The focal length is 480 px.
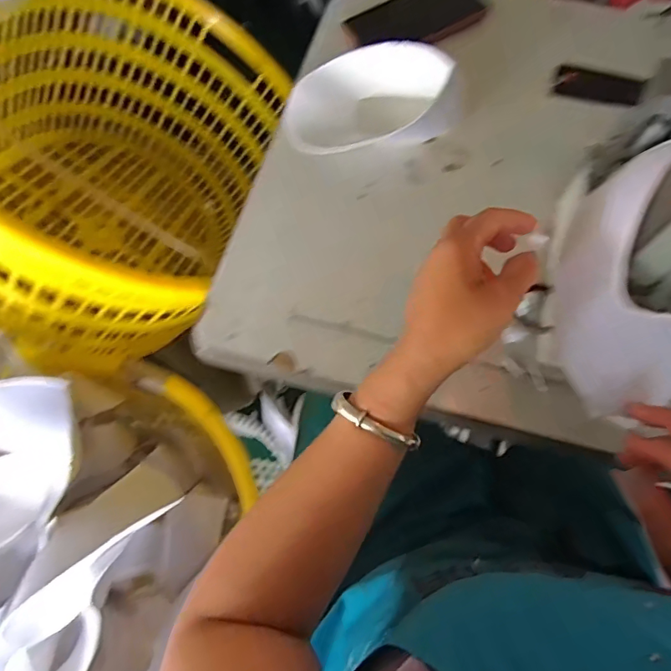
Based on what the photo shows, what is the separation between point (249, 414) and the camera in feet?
3.808

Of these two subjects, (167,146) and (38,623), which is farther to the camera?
(167,146)

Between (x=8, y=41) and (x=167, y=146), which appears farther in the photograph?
(x=167, y=146)

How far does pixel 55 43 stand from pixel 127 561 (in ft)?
2.409

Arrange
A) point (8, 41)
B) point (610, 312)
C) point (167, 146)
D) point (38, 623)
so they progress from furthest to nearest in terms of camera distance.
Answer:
point (167, 146) > point (8, 41) > point (38, 623) > point (610, 312)

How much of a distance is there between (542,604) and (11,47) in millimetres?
877

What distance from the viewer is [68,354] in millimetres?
651

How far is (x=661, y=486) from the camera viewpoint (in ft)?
1.018

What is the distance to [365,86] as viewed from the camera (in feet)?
1.624

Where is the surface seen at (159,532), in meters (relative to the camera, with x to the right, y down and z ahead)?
(-0.186, 0.209, 0.511)

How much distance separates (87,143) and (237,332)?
0.641 m

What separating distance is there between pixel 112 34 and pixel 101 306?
545 mm

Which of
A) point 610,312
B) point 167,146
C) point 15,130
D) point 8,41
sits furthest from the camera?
point 167,146

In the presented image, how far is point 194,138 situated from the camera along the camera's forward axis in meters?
0.945

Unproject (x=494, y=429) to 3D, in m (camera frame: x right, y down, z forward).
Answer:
(0.134, 0.080, 0.401)

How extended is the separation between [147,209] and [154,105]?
0.197 m

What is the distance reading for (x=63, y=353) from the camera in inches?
25.47

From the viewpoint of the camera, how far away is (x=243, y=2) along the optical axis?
1566 mm

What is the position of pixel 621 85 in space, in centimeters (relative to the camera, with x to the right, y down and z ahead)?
(21.0, -18.3, 35.2)

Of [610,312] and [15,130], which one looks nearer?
[610,312]

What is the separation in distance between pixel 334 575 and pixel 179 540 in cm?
28.3

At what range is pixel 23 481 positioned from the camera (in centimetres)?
43.7

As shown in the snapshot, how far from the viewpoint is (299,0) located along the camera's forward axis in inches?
60.15
